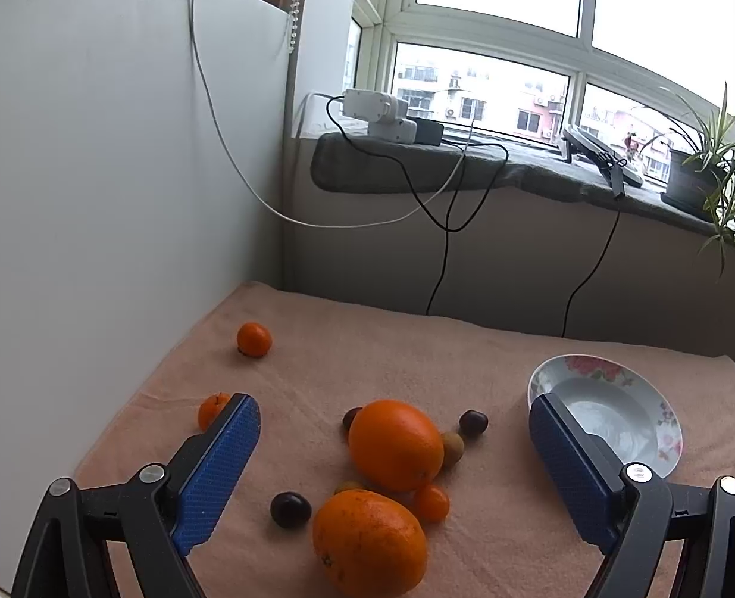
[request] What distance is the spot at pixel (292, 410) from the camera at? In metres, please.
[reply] 0.311 meters
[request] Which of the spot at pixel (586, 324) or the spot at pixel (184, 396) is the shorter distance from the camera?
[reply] the spot at pixel (184, 396)
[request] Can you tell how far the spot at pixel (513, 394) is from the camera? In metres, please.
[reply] 0.344 meters
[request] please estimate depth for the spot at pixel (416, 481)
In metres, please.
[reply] 0.225 meters
